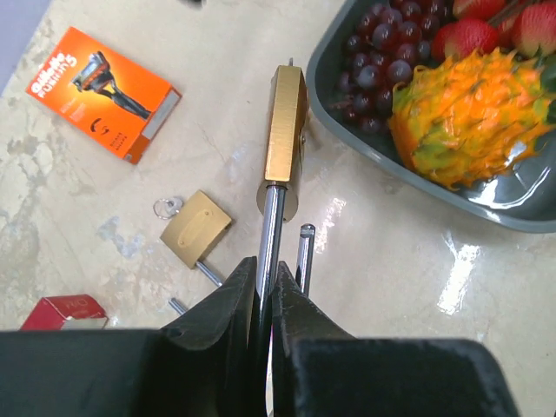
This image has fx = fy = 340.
How wide is the orange razor box where the fingers would close on it?
[1] 4 in
[2] 8 in
[1] 4 in
Could you check which is nearer to the camera, the orange razor box or the grey tray?
[1] the orange razor box
[2] the grey tray
[2] the grey tray
